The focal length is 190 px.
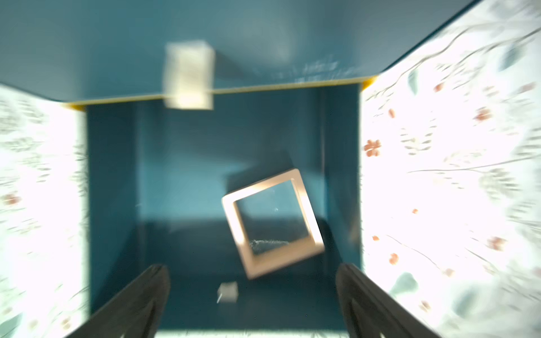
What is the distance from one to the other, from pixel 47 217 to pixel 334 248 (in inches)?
10.93

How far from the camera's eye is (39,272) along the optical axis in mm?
185

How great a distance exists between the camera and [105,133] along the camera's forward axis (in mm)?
149

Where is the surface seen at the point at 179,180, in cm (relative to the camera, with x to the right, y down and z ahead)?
(-7.4, 1.2, 18.0)

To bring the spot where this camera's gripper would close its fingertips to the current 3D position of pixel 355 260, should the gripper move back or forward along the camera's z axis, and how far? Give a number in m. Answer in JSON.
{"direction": "forward", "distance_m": 0.047}

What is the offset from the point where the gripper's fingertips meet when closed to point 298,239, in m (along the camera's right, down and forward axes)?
(0.038, 0.012, 0.080)

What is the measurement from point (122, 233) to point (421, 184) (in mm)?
273

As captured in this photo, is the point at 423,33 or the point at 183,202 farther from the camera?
the point at 183,202

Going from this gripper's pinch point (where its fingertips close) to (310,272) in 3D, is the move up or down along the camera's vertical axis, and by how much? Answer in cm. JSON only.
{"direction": "down", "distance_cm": 4.1}

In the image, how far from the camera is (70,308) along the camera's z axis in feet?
0.60

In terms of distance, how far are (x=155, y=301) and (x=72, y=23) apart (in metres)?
0.11

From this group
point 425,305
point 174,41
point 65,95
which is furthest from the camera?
point 425,305

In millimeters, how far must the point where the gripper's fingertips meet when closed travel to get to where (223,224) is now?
88

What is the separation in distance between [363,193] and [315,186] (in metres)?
0.05

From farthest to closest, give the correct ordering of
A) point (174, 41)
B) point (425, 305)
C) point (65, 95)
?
1. point (425, 305)
2. point (65, 95)
3. point (174, 41)

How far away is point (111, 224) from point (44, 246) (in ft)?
0.33

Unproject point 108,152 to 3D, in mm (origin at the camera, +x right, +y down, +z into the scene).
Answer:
(-119, -11, 151)

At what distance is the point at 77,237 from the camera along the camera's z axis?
184 millimetres

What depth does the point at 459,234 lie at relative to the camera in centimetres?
17.4

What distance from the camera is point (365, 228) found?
0.18m

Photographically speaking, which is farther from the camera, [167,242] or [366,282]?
[167,242]

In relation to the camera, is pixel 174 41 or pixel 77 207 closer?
pixel 174 41

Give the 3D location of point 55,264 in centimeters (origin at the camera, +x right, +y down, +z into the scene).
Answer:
(-19.8, 9.0, 18.5)

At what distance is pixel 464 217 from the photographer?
6.86 inches

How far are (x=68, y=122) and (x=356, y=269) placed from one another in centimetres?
26.7

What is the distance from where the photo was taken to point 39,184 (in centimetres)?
18.7

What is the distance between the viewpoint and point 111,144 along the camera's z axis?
154mm
